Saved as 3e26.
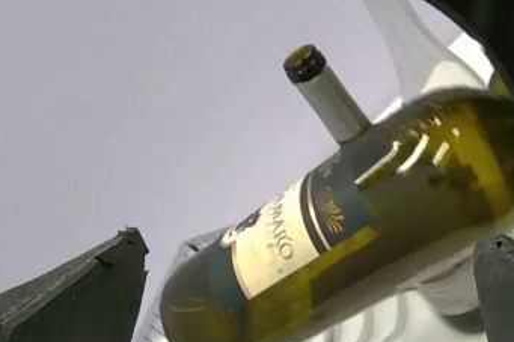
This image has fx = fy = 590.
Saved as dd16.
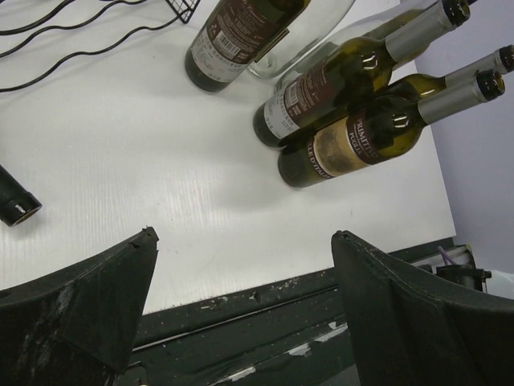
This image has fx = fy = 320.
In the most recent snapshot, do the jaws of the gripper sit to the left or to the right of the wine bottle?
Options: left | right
left

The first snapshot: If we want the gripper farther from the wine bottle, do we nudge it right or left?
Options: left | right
left

